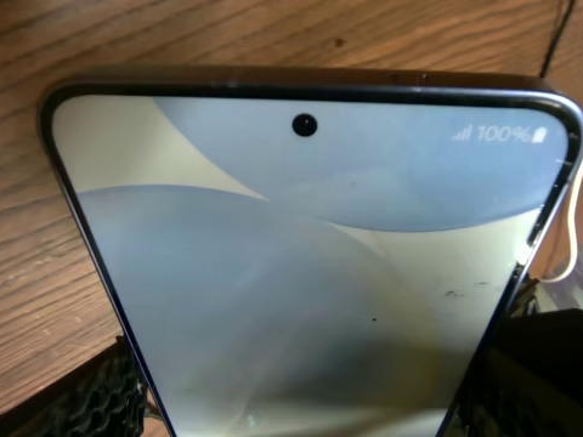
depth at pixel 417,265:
68 mm
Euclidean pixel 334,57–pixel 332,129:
151 mm
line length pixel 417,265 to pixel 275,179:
29 mm
